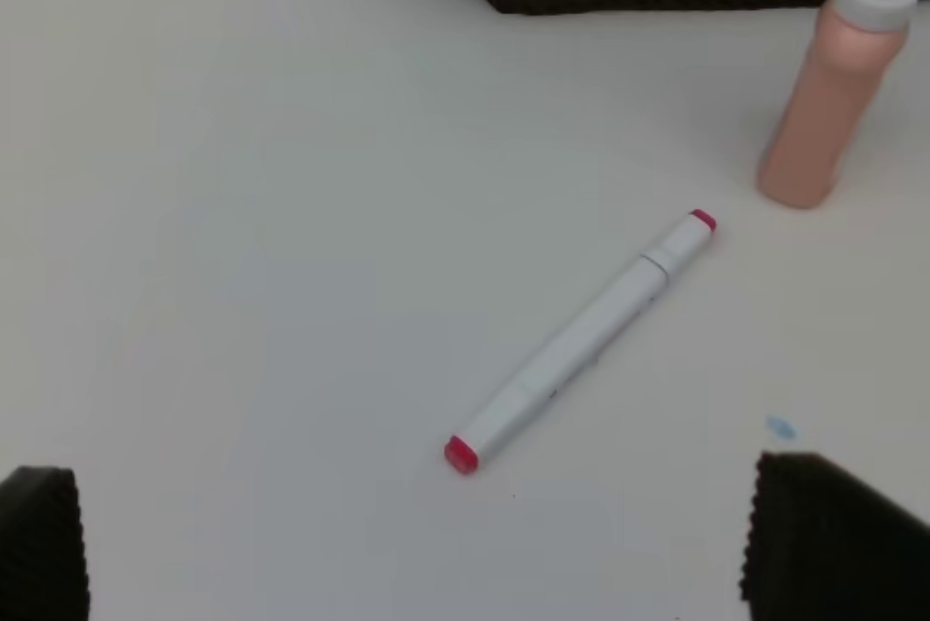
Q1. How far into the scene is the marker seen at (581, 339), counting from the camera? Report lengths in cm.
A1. 38.4 cm.

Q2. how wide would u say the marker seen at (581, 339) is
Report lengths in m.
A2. 0.015 m.

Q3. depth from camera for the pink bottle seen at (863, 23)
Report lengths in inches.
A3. 14.0 in.

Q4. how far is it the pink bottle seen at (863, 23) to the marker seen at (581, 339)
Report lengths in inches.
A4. 5.7 in.

